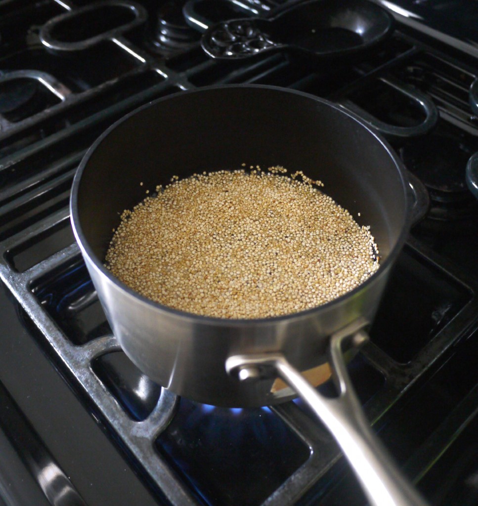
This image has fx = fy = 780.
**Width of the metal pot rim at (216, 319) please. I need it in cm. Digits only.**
18.5

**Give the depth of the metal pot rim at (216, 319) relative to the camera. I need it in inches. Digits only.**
16.0

